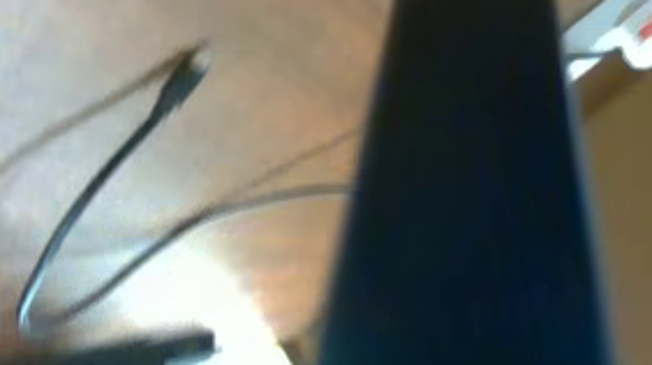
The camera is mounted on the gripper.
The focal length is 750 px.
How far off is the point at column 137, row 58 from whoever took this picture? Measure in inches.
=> It's roughly 11.7 in from the lens.
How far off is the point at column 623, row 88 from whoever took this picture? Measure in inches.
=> It's roughly 36.5 in from the lens.
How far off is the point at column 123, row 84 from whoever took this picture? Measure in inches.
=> It's roughly 12.1 in from the lens.
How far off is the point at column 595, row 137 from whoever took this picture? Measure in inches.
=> It's roughly 37.3 in from the lens.
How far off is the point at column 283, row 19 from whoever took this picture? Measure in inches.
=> It's roughly 13.0 in from the lens.
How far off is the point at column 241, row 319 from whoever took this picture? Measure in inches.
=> It's roughly 28.7 in from the lens.
